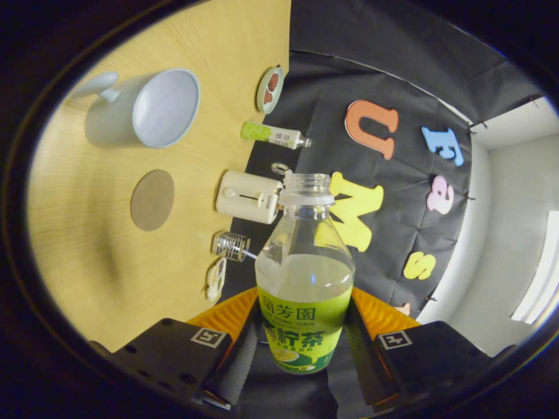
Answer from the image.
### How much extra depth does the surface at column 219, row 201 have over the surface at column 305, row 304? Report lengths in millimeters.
Depth difference is 406 mm.

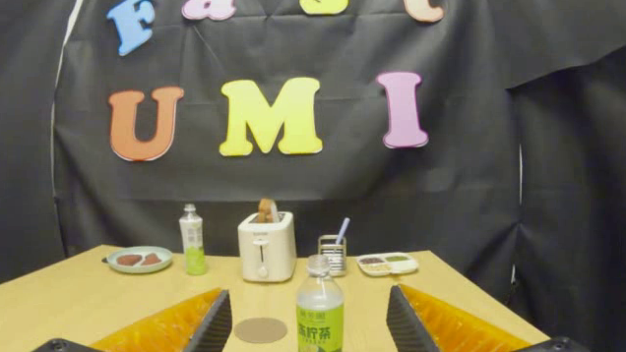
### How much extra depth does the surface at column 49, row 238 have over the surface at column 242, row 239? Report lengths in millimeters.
Depth difference is 157 mm.

